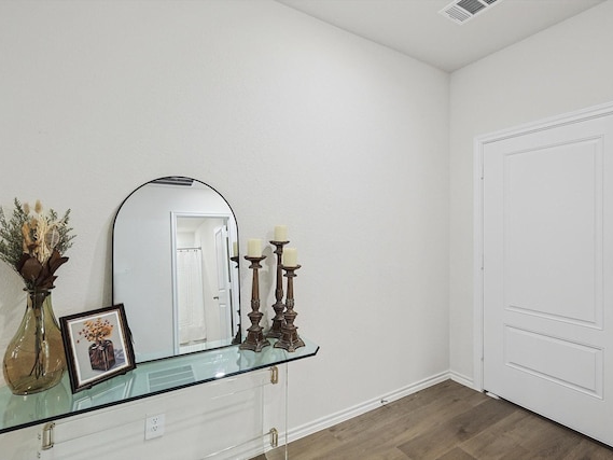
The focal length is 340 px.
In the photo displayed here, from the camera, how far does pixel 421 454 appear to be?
6.82ft

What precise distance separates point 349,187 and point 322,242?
46cm

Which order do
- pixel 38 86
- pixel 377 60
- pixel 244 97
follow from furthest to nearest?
1. pixel 377 60
2. pixel 244 97
3. pixel 38 86

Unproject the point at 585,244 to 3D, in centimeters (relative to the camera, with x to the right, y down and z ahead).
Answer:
(181, 9, 223)

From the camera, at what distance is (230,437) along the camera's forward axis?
1.97m

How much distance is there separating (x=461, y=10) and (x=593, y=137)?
1.16m

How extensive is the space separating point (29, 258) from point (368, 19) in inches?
92.0

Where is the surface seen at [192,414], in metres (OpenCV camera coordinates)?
(-0.62, 1.00, 1.86)

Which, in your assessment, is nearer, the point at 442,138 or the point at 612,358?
the point at 612,358

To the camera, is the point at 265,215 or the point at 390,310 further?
the point at 390,310

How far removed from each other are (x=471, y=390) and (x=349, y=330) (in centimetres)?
129

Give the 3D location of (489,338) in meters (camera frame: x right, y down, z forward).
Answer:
(1.49, 0.88, 2.79)

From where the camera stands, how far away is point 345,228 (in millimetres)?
2428

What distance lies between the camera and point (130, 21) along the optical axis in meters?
1.70

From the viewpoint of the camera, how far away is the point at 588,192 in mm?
2208

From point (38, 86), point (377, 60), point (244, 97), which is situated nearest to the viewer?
point (38, 86)

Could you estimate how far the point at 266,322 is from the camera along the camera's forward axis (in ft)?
6.86

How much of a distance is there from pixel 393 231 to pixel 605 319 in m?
1.42

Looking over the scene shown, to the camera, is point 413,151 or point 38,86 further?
point 413,151

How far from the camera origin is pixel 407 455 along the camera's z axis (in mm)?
2071

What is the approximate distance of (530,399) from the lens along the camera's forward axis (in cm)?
252

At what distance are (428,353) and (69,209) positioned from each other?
2776 millimetres

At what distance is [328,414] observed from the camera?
2.35 metres
